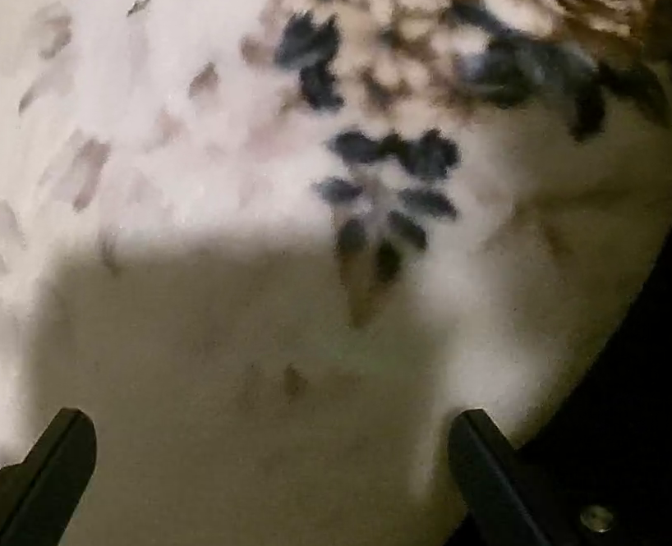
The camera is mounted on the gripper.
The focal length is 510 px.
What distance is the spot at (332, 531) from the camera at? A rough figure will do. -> 11 cm
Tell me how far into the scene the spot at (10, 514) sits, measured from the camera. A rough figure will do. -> 6 cm
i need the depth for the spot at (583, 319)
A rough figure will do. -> 11 cm
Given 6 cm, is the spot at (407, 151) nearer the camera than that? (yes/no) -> no
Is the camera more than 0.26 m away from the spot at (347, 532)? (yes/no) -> no
